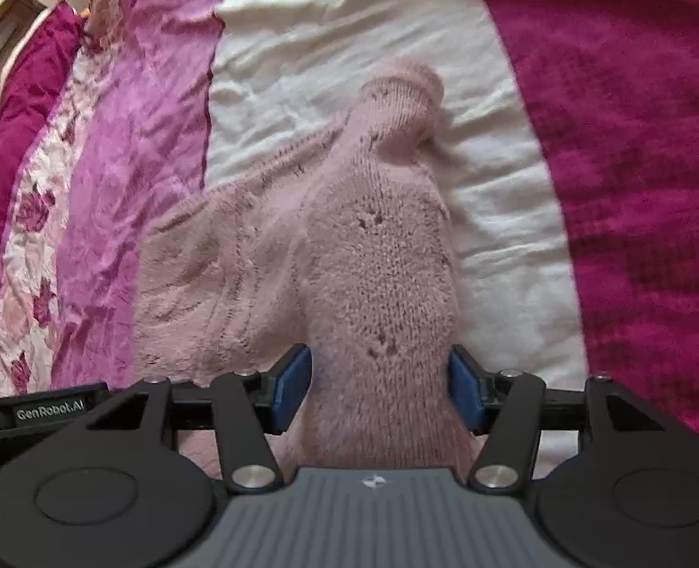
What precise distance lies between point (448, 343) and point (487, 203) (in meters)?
0.117

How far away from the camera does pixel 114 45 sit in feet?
2.575

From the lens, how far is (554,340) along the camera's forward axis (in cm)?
18.2

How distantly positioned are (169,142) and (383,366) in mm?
436

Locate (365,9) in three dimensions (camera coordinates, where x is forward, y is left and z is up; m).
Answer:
(0.301, -0.010, 0.237)

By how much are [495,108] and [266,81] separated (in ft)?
0.780

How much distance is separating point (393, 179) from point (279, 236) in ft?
0.349

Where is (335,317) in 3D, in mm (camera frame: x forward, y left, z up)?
(142, 5, -12)

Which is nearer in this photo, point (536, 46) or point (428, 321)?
point (428, 321)

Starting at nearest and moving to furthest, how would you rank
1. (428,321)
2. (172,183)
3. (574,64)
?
(428,321)
(574,64)
(172,183)

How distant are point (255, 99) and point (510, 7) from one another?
0.247 meters

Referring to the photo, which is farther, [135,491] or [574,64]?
[574,64]

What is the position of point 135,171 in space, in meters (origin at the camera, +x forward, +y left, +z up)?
(0.481, 0.286, 0.144)

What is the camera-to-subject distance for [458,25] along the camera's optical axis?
25.0 centimetres

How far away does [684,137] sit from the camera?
15.2 centimetres

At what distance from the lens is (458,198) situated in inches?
8.94

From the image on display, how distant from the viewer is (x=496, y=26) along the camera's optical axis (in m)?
0.231

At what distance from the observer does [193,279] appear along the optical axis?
0.931 ft

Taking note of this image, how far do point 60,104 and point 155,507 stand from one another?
3.983 feet

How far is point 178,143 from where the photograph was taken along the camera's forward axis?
1.436 ft

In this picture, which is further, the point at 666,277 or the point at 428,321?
the point at 666,277

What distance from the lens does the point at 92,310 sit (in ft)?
1.496

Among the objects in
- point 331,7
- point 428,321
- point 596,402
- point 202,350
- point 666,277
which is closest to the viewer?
point 596,402
